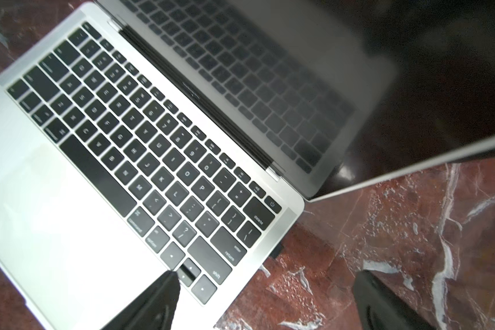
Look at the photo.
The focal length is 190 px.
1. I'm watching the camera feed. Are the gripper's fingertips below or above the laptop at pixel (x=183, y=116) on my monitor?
below
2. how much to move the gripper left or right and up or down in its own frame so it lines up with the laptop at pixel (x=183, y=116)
left: 8.2 cm; up: 4.7 cm
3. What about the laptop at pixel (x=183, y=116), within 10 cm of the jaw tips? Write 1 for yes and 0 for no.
0
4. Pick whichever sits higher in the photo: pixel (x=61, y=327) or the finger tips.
the finger tips
